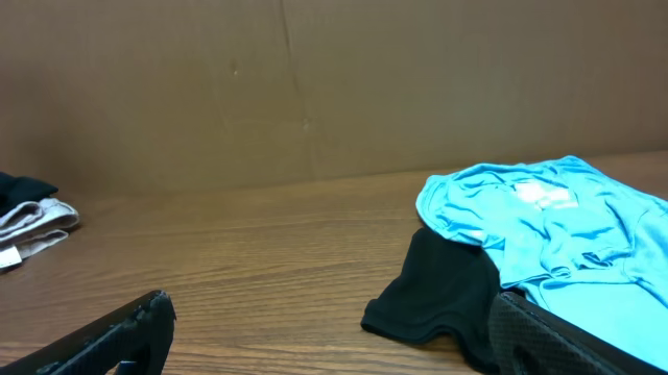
Q: For the light blue T-shirt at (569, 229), what's the left/right correction for the gripper? Reply in plain English.
A: 249 millimetres to the right to line up with the light blue T-shirt.
Q: For the black garment at (434, 302), what's the left/right correction for the gripper? Reply in plain English.
A: 99 millimetres to the right to line up with the black garment at (434, 302).
Q: What's the remaining forward stroke to the black garment at (434, 302)? Reply in plain English.
A: 180 millimetres from the fingertips.
Q: Moving forward 100 millimetres along where it's aimed, does the hand stay short of the light blue T-shirt? (yes/no)
A: yes
